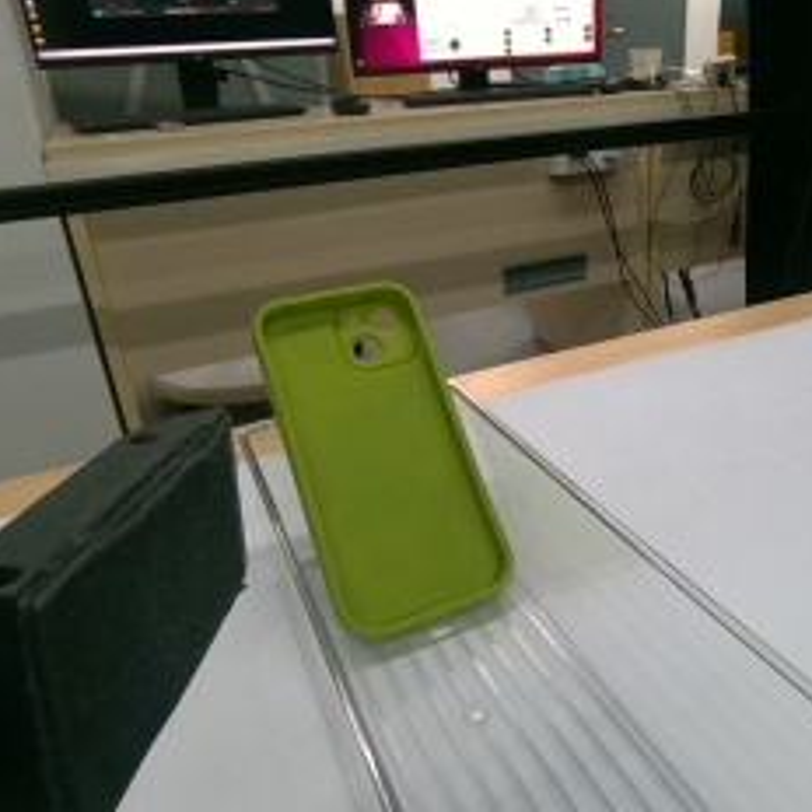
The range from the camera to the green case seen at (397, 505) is 321 mm.
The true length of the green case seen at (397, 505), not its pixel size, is 153 mm.
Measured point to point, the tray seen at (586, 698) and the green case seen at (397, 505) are 109 mm apart.
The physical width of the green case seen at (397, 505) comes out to 74 mm.
